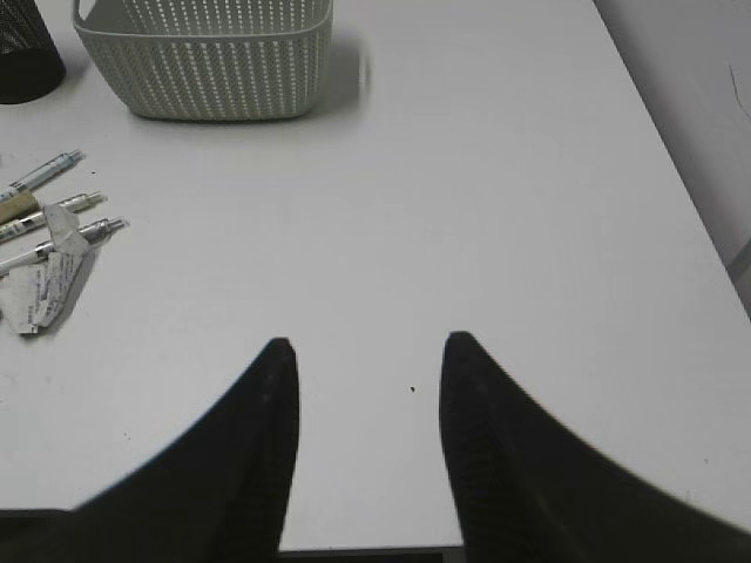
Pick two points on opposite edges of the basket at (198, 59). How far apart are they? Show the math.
True size ≈ 18.6 cm
Edge pixels: (94, 60), (326, 60)
Size in pixels = 326 - 94 = 232 px
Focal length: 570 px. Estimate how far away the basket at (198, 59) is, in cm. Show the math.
Depth = focal length · true size / size in pixels = 570 · 18.6 / 232 = 45.7 cm
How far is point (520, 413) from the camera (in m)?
0.087
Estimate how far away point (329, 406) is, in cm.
35.2
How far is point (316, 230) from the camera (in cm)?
43.7
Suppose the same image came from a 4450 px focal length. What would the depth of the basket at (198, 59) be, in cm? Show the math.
Depth = focal length · true size / size in pixels = 4450 · 18.6 / 232 = 356.8 cm
